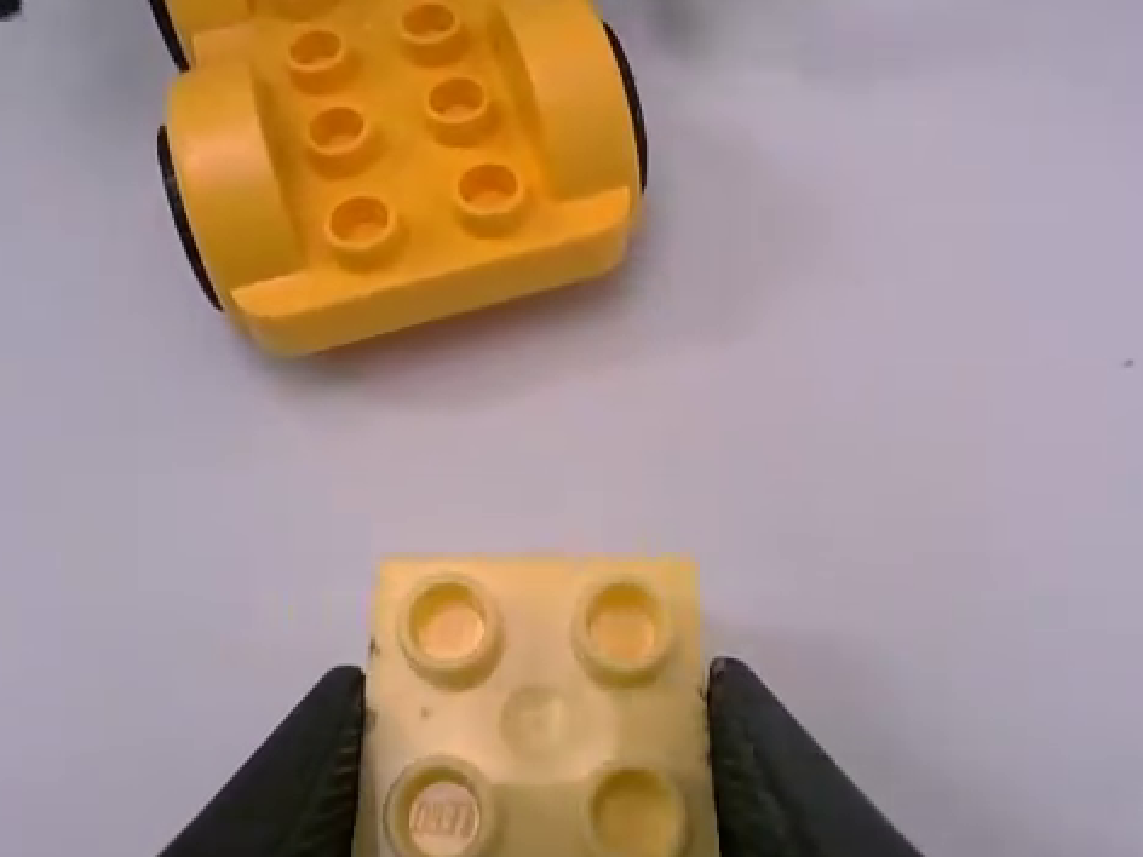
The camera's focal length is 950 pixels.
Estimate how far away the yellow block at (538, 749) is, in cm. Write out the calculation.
Actual span ≈ 3.1 cm
Edges: (364, 749), (705, 749)
Apparent span = 705 - 364 = 341 px
Distance from the camera = focal length · actual span / apparent span = 950 · 3.1 / 341 = 8.6 cm
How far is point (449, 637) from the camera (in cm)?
9.1
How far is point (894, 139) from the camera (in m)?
0.149
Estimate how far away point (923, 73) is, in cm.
15.6
